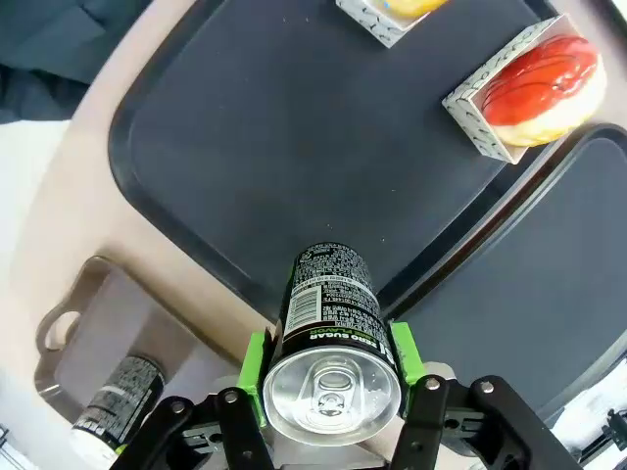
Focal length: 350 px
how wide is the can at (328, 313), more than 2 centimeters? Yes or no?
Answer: Yes
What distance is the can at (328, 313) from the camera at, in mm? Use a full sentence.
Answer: Looking through the camera, the can at (328, 313) is about 134 millimeters away.
